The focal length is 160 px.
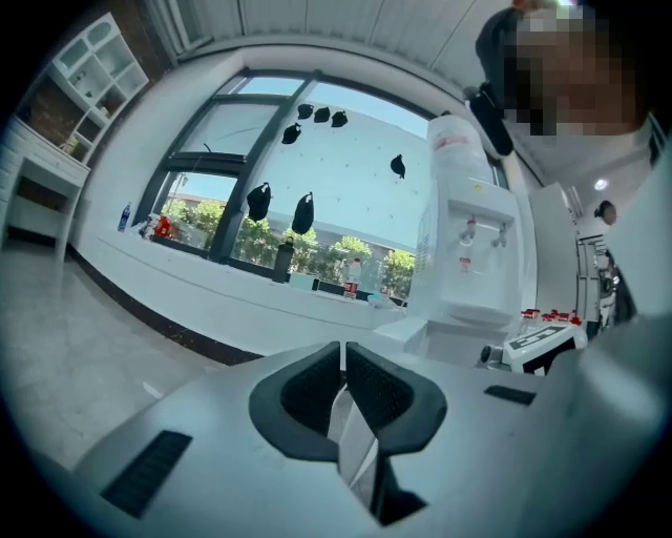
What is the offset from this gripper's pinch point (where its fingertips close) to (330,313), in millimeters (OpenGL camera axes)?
(-41, -126, -484)

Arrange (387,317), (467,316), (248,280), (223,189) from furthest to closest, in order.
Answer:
(223,189)
(387,317)
(248,280)
(467,316)

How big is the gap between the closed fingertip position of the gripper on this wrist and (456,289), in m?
0.402

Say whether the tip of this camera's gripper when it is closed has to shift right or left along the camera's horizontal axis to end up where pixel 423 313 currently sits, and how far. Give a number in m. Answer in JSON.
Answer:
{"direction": "right", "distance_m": 0.220}

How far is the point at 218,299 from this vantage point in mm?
532

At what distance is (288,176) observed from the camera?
97.1 cm

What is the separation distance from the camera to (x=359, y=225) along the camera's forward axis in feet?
3.351

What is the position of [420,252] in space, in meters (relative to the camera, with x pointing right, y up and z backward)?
(0.311, 0.055, -0.565)

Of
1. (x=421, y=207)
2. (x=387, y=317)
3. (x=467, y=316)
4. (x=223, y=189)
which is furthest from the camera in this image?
(x=421, y=207)

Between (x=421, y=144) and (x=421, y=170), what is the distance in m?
0.366

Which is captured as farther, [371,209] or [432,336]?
[371,209]

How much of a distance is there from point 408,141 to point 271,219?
141.0 centimetres

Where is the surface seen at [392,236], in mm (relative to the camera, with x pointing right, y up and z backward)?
(367, 209, -1052)

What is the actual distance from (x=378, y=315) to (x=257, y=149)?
4.131 feet

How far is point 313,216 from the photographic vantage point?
0.963 meters

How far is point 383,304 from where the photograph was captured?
64.7cm

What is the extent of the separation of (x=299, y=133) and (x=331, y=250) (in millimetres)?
971

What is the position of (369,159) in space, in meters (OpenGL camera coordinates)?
(0.234, 0.840, -1.081)

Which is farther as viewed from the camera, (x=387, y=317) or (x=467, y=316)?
(x=387, y=317)

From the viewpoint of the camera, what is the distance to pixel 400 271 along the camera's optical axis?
1.044 m

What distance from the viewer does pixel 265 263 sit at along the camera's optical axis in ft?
2.979

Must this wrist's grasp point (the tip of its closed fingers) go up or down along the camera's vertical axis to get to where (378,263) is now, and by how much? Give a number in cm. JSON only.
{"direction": "up", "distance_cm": 8.0}

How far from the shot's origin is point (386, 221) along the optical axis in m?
1.056

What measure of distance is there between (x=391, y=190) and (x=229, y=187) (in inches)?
45.44

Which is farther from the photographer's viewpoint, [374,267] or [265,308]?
[374,267]

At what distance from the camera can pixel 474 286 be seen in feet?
1.184

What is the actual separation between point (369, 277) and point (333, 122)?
1.308 metres
